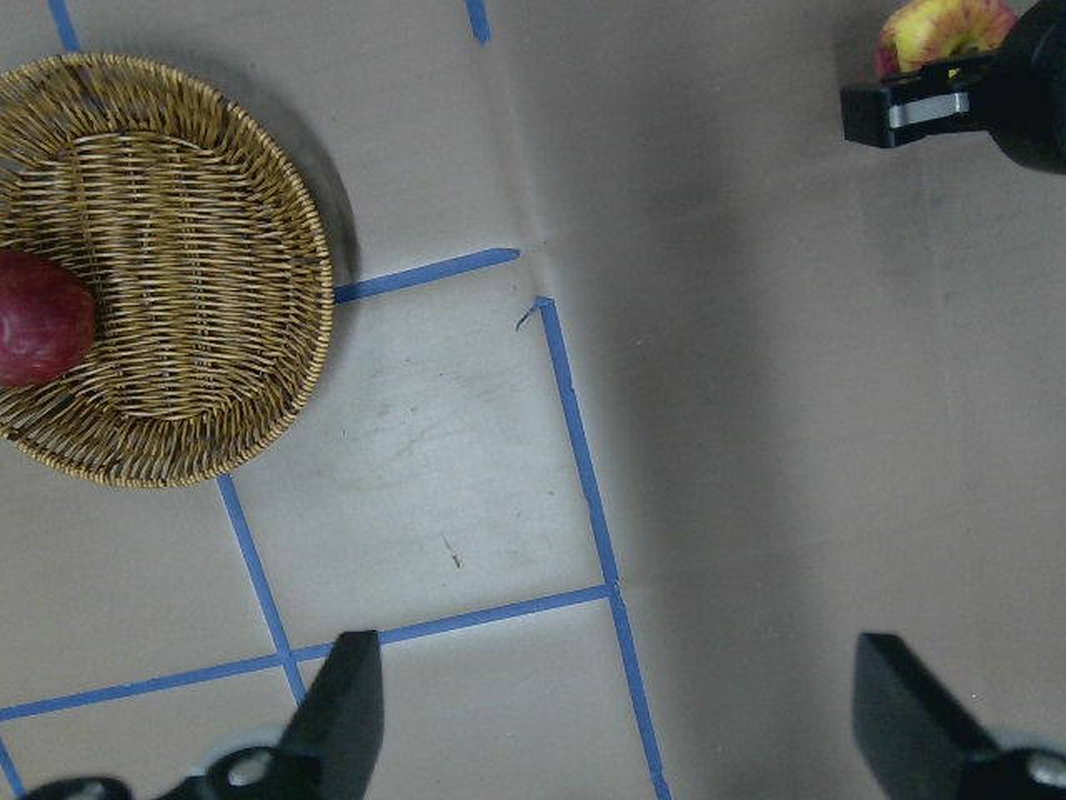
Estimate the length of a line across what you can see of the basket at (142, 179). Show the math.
Physical size: about 24.4 cm
Edges: (166, 67), (166, 485)
Size in the image = 485 - 67 = 418 px
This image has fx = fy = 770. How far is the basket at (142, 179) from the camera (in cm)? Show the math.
Distance = focal length * physical size / size in the image = 770 * 24.4 / 418 = 44.9 cm
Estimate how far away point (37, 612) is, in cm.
53.2
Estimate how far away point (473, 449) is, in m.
0.503
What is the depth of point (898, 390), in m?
0.492
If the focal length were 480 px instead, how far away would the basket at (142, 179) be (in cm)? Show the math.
Distance = focal length * physical size / size in the image = 480 * 24.4 / 418 = 28.0 cm
